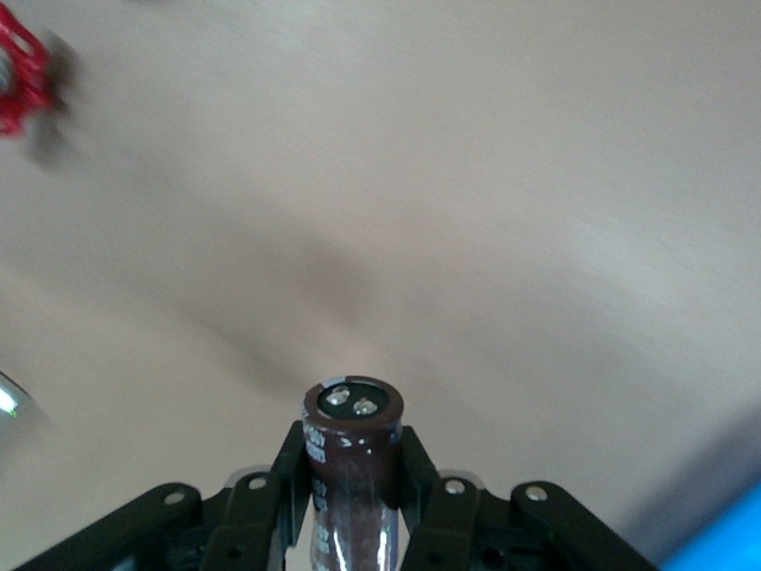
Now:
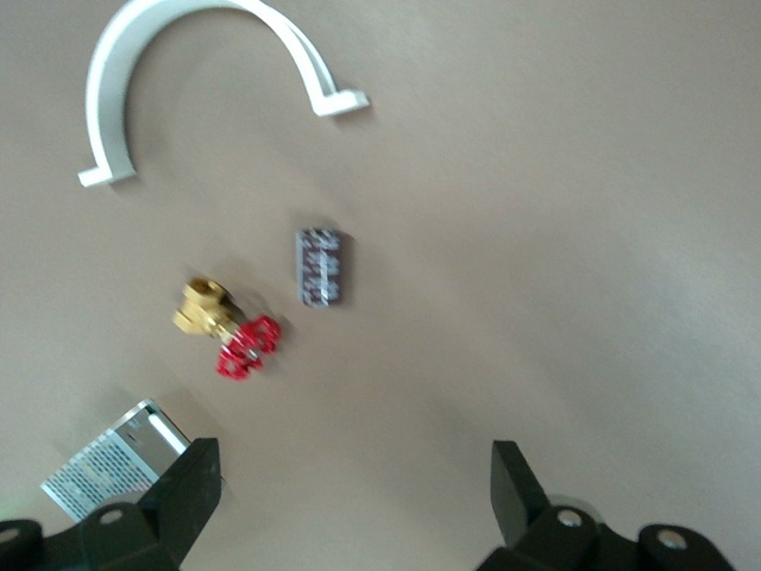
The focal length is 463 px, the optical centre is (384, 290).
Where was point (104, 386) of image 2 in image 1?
out of view
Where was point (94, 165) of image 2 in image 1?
out of view
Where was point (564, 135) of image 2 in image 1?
out of view
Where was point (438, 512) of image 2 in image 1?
[389, 380]
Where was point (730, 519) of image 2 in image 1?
out of view
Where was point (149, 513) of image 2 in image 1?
on the gripper
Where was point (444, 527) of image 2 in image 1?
hidden
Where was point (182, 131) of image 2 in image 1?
out of view
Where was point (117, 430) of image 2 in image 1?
out of view
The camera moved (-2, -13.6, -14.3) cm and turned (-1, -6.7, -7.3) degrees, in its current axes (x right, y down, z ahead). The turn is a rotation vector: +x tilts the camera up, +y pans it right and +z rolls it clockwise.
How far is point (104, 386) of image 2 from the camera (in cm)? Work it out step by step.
In image 1: out of view, so can't triangulate
Estimated depth ≈ 39.1 cm
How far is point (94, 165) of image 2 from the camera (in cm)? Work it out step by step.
In image 1: out of view, so can't triangulate
Estimated depth ≈ 33.0 cm
